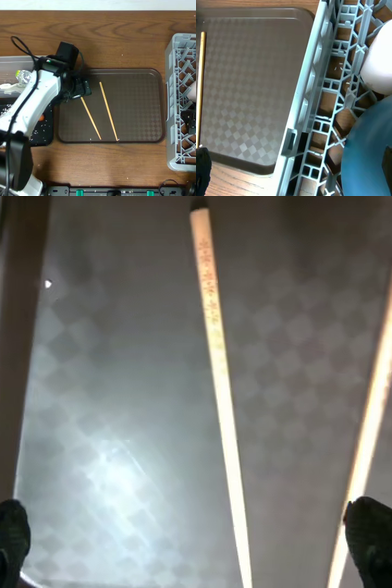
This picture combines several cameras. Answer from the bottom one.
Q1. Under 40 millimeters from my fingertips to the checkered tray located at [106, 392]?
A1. No.

